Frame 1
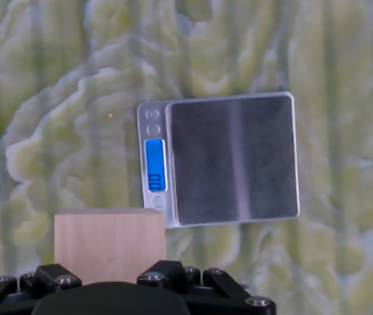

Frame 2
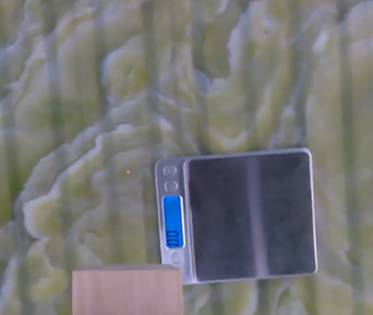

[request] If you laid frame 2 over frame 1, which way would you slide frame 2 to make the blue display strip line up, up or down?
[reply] up
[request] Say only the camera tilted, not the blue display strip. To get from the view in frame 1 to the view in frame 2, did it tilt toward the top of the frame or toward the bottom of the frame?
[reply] toward the top of the frame
